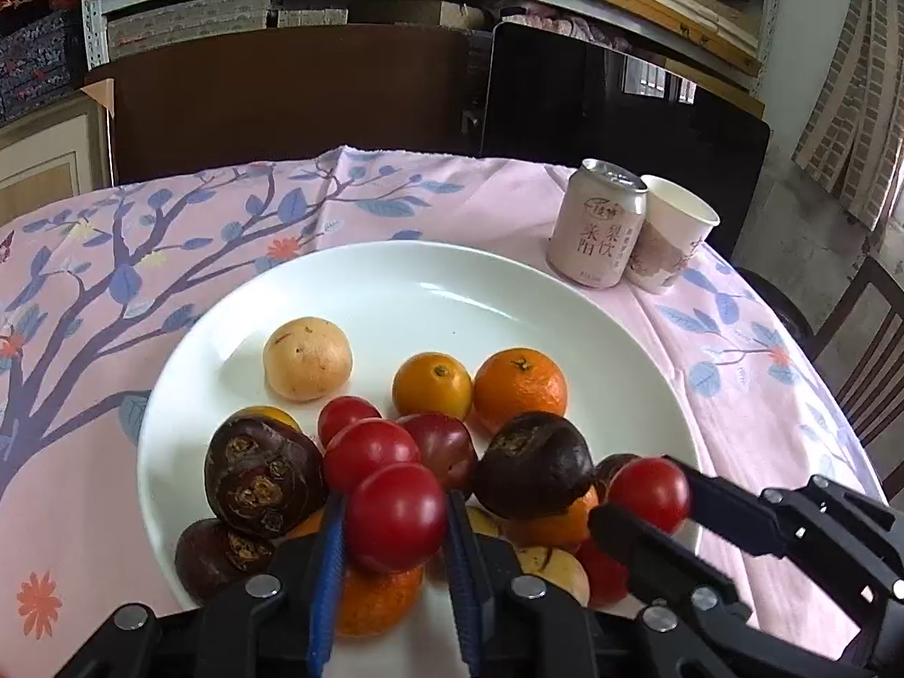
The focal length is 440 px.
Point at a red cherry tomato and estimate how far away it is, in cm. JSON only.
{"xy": [398, 511], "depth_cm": 10.6}
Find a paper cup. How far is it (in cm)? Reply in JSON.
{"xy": [677, 223], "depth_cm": 25.9}
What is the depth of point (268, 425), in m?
0.138
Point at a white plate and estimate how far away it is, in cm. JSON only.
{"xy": [401, 300], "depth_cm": 25.9}
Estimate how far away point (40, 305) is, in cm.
25.7
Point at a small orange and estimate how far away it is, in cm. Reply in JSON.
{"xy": [429, 380], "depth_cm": 18.0}
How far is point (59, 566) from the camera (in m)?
0.148
